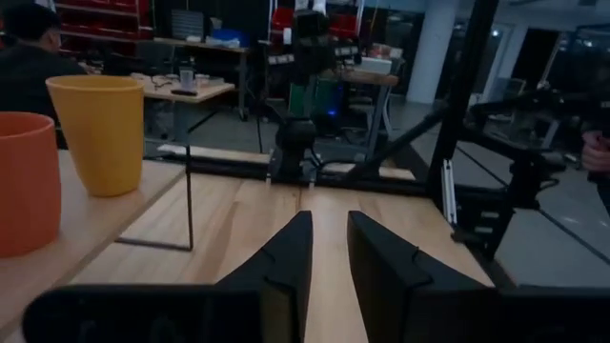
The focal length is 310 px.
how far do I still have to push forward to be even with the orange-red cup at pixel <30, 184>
0.125 m from the fingertips.
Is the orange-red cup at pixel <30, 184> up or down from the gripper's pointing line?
Move the gripper down.
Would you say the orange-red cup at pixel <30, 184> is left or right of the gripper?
Left, as far as I can tell.
